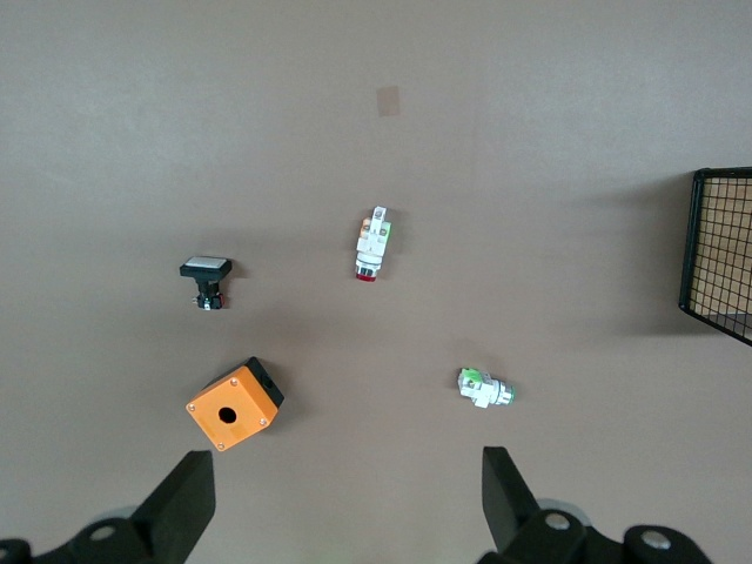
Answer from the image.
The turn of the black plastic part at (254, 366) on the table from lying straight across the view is 56°.
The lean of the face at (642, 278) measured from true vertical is 90°.
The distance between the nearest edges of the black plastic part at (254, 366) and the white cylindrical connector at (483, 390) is 22 centimeters.
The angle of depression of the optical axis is 75°.
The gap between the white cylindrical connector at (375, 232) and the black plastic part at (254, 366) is 17 centimeters.
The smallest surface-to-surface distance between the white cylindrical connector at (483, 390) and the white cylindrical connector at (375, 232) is 15 centimeters.
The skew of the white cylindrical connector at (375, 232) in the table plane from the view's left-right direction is 77°.
